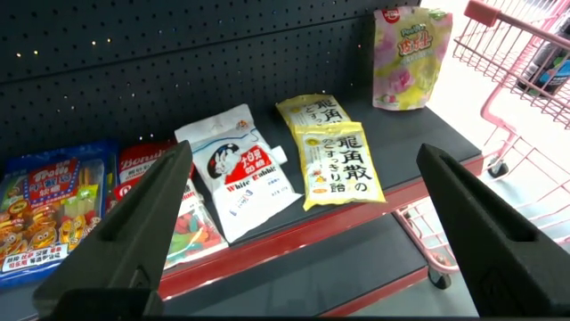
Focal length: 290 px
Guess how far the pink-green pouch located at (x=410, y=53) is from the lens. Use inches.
Approx. 23.1 in.
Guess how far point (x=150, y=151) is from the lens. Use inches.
Approx. 21.8 in.
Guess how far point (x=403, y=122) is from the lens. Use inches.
Approx. 24.5 in.
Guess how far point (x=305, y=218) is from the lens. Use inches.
Approx. 18.2 in.
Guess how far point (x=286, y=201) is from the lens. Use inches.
Approx. 18.5 in.
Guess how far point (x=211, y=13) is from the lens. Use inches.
Approx. 18.8 in.
